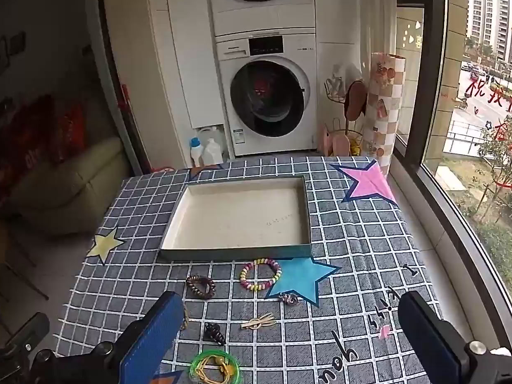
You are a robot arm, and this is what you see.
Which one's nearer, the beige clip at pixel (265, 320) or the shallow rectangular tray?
The beige clip
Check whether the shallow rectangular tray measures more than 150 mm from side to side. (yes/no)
Yes
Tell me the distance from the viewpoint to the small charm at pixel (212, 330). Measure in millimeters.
335 mm
